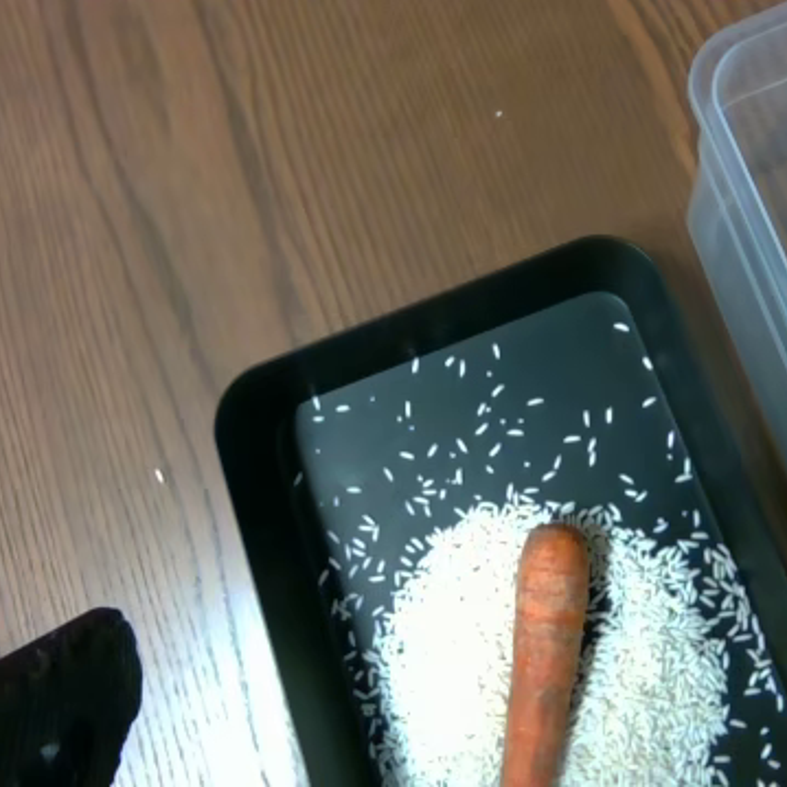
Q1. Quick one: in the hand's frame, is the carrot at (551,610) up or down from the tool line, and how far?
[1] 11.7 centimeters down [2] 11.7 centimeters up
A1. [1] 11.7 centimeters down

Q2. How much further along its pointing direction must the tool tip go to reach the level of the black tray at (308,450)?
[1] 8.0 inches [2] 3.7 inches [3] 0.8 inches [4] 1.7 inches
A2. [1] 8.0 inches

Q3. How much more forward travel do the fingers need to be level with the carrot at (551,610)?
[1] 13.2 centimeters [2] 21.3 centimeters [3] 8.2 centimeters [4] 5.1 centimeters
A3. [1] 13.2 centimeters

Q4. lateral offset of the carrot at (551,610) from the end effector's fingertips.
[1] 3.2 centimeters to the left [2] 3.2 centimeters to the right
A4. [2] 3.2 centimeters to the right

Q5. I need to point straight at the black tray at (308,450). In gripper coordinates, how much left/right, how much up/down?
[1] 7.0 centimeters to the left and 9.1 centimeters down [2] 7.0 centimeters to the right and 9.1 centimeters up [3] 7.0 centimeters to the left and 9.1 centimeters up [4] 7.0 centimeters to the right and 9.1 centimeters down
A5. [1] 7.0 centimeters to the left and 9.1 centimeters down

